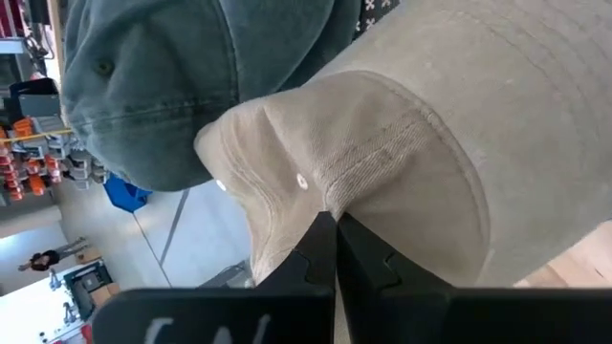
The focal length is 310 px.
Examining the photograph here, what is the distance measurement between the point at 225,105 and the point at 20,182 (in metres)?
3.138

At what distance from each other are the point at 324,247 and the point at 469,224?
0.186 ft

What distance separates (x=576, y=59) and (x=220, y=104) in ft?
0.572

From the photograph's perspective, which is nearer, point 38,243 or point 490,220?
point 490,220

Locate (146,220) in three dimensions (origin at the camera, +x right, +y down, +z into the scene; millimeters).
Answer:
(-1930, 539, 3679)

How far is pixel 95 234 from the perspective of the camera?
202.57 inches

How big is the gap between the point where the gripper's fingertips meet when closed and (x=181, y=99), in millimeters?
134

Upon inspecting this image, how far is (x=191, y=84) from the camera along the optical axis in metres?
0.189

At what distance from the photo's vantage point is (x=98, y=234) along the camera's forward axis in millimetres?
5086

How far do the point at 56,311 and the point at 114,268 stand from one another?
0.886 meters

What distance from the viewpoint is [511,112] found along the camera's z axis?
0.099 metres

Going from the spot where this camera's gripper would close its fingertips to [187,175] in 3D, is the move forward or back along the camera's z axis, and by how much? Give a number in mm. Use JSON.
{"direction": "forward", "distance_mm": 96}

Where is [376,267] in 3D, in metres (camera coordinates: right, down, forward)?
(0.015, 0.020, 0.067)

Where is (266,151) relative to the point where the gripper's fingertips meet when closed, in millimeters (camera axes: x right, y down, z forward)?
(-26, -28, 10)

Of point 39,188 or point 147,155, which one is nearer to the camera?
point 147,155

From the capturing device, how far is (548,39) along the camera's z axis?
99 mm

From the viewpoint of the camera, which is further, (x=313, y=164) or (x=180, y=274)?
(x=180, y=274)

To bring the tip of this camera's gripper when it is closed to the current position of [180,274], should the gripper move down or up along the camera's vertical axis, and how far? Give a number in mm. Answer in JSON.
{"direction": "down", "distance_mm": 1077}

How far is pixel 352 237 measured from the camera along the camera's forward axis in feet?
0.270

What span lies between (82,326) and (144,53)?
6106 millimetres

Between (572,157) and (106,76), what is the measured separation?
0.222 m

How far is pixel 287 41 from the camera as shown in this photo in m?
0.190

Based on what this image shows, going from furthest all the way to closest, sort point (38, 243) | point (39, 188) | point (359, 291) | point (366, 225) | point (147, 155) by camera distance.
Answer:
point (38, 243)
point (39, 188)
point (147, 155)
point (366, 225)
point (359, 291)

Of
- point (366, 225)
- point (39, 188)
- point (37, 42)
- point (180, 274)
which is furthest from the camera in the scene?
point (180, 274)

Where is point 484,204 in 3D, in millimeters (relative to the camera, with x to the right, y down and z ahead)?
(59, 10, 103)

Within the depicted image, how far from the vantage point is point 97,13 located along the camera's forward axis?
177 mm

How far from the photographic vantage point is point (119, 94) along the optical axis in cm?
17.5
